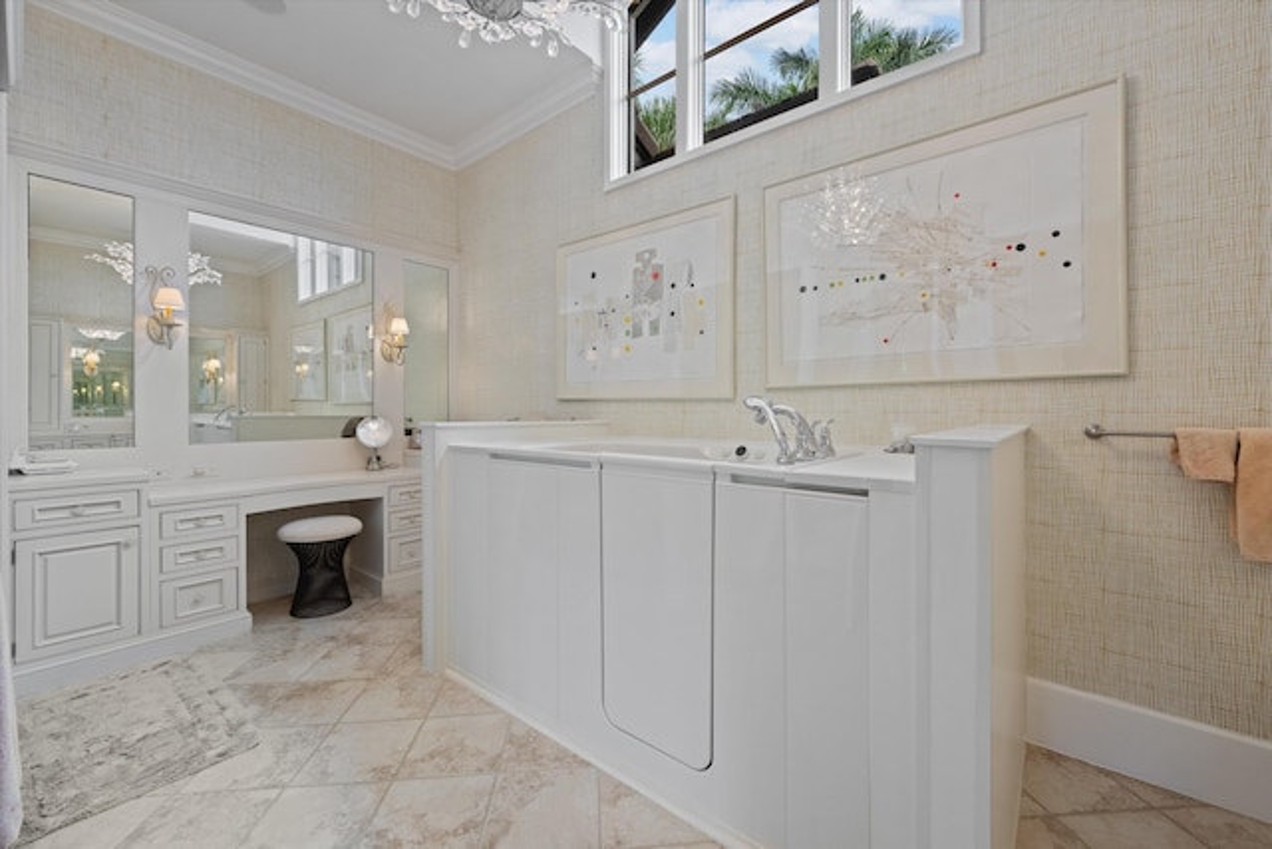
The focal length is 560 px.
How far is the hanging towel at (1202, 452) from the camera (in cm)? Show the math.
Edge pixels: (1174, 456), (1237, 456)
Actual size ≈ 17.2 cm
Apparent size = 1237 - 1174 = 63 px
Depth = focal length * actual size / apparent size = 560 * 17.2 / 63 = 152.9 cm
